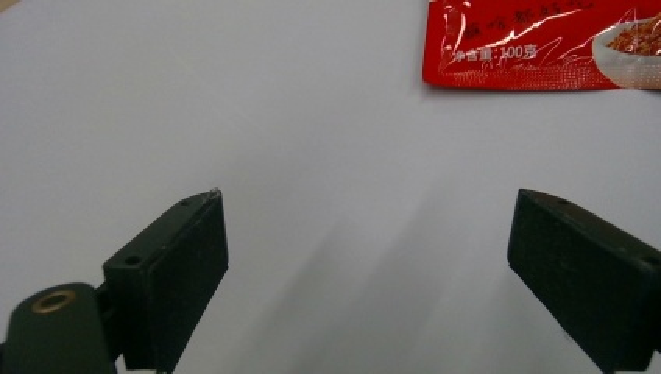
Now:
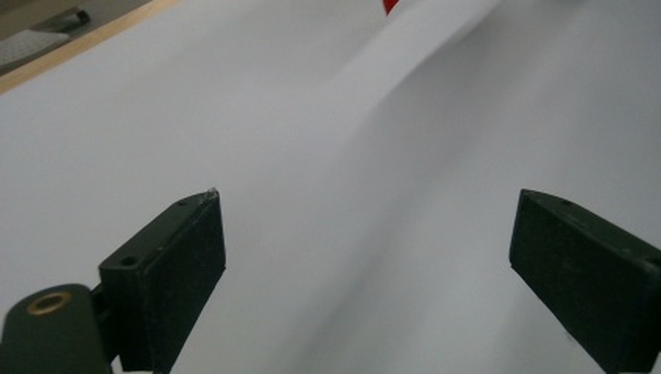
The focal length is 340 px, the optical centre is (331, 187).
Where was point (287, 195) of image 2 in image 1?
[309, 115]
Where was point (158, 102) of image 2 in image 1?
[151, 24]
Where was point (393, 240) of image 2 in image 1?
[441, 158]
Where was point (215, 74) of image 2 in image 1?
out of view
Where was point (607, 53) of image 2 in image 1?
out of view
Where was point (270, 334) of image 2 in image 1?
[300, 270]
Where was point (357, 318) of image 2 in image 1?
[404, 248]
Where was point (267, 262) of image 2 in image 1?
[291, 191]
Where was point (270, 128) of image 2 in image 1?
[283, 42]
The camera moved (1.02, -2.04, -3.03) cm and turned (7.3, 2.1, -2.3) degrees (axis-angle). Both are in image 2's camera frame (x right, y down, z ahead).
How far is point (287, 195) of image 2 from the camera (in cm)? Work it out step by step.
Match in image 1: (309, 115)
Lens distortion: small
Without the rotation = (309, 115) rotated by (-7.3, -2.1, 2.3) degrees = (299, 158)
Disparity in y = 158 - 195 = -37 px
Pixels from centre = 158 - 187 = -29 px
Depth = (focal length × move down - pixels from centre × move ahead) / disparity = (340 × (-2.04) - (-29) × (-3.03)) / (-37) = (-693.6 - 87.87) / (-37) = -781.47 / (-37) = 21.1 cm
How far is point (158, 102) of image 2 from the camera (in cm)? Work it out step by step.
Match in image 1: (151, 24)
Lens distortion: small
Without the rotation = (151, 24) rotated by (-7.3, -2.1, 2.3) degrees = (150, 65)
Disparity in y = 65 - 102 = -37 px
Pixels from centre = 65 - 187 = -122 px
Depth = (focal length × move down - pixels from centre × move ahead) / disparity = (340 × (-2.04) - (-122) × (-3.03)) / (-37) = (-693.6 - 369.66) / (-37) = -1063.26 / (-37) = 28.7 cm
